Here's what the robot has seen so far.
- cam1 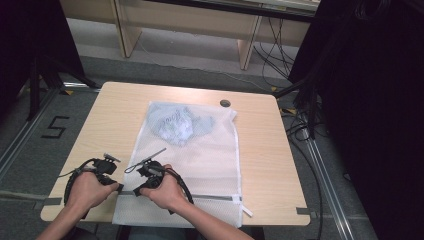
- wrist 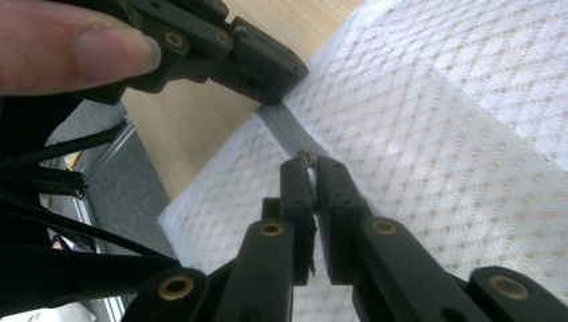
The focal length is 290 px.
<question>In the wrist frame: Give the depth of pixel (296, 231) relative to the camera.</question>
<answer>Measured from the camera, pixel (296, 231) is 76 mm away.</answer>
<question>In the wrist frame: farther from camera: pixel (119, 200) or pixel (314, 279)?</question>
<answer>For pixel (119, 200) versus pixel (314, 279), the deeper object is pixel (119, 200).</answer>
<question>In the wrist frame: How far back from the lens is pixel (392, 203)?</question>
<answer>The range from the camera to pixel (392, 203) is 119 mm.</answer>
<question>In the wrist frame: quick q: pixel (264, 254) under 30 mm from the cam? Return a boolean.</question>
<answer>False</answer>
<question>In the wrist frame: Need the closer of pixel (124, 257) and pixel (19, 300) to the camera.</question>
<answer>Of pixel (124, 257) and pixel (19, 300), the lower depth value goes to pixel (19, 300).</answer>
